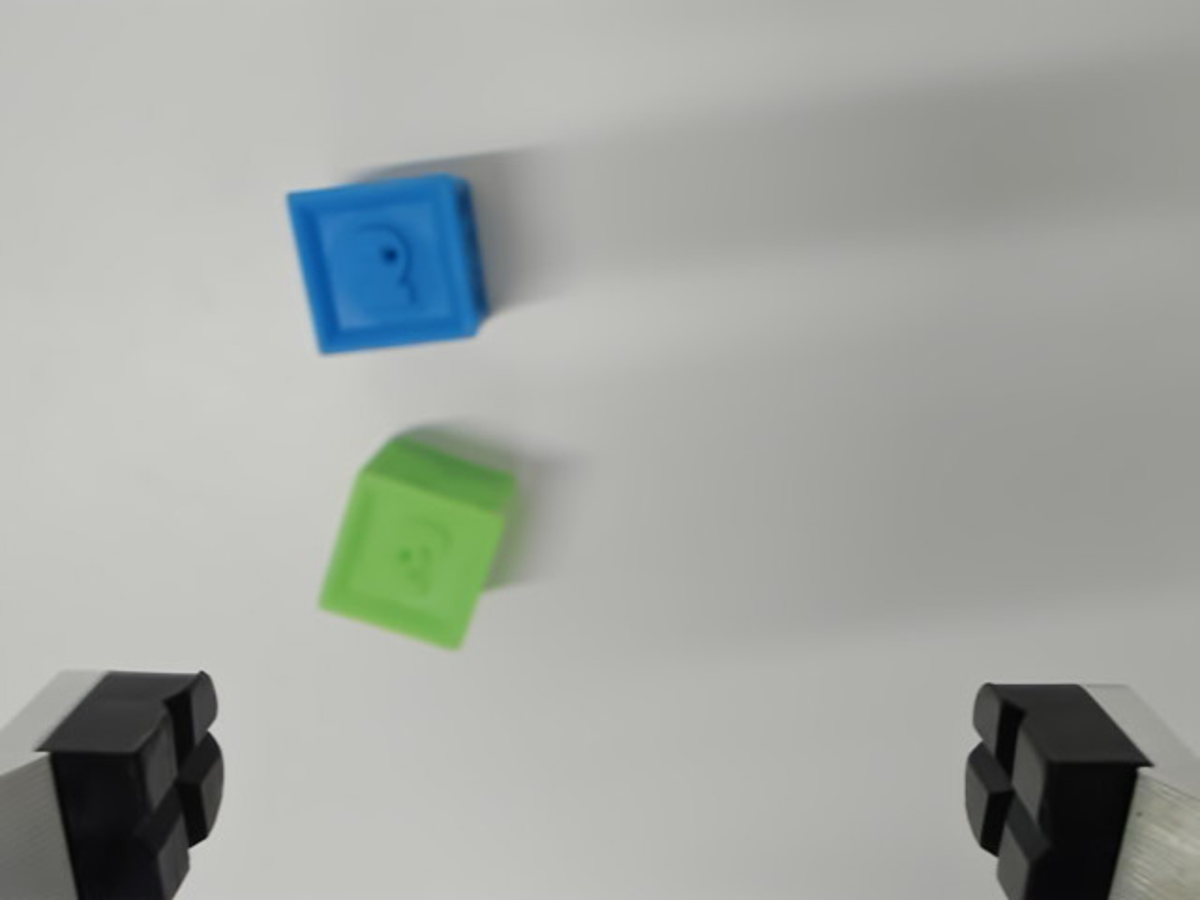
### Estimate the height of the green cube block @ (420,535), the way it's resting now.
Its top is 52mm up.

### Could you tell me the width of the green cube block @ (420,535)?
54mm, roughly.

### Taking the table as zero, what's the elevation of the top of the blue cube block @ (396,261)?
Its top is 53mm up.

